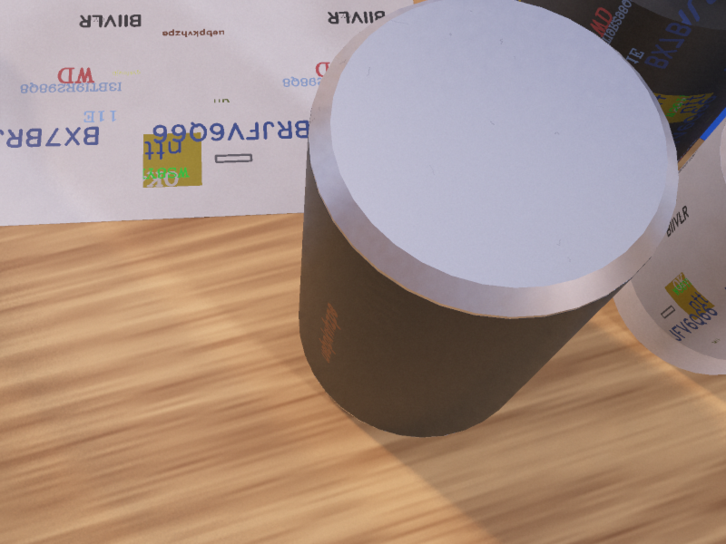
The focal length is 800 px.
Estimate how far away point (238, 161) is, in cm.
27.3
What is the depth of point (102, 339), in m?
0.24
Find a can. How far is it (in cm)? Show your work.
Location: (471, 207)
Endpoints: (324, 73), (579, 329)
Size in pixels = √((579 - 324)² + (329 - 73)²) = 361 px
Actual size ≈ 7.3 cm
Depth = focal length × actual size / size in pixels = 800 × 7.3 / 361 = 16.2 cm
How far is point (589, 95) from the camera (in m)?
0.16
